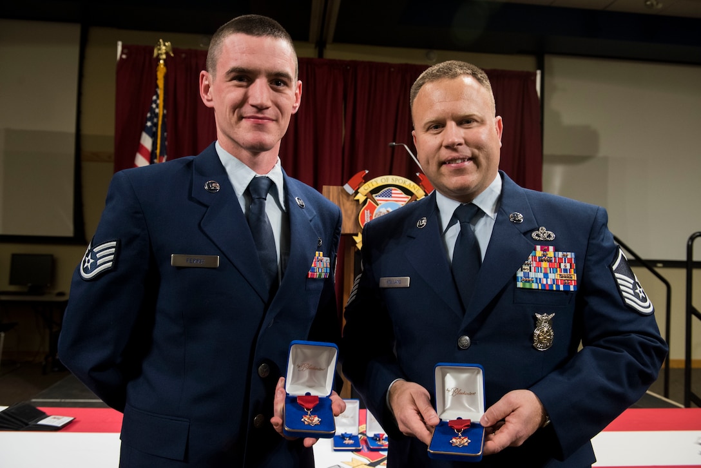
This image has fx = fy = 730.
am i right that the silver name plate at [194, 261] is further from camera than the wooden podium no
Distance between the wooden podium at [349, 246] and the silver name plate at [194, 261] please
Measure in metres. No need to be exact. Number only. 1.6
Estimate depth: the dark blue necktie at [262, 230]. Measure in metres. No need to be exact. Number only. 1.3
